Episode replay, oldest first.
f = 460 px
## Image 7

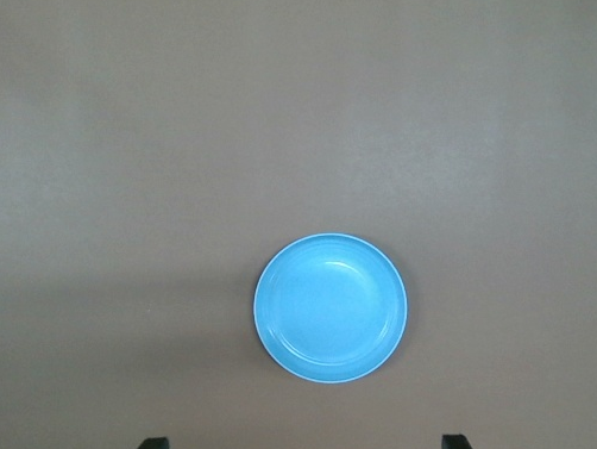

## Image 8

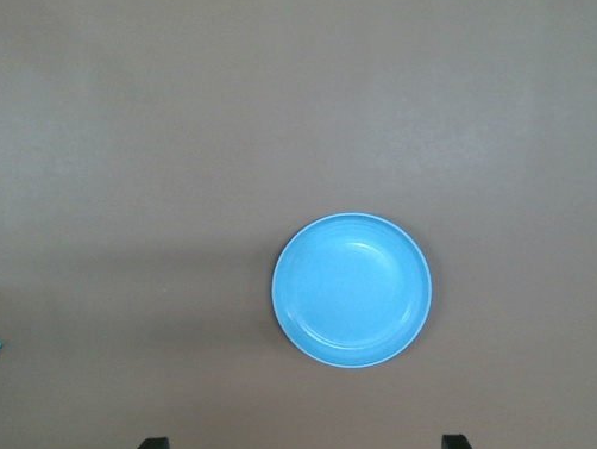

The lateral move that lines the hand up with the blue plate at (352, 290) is 33 millimeters right.
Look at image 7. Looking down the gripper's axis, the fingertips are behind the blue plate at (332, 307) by 446 millimeters.
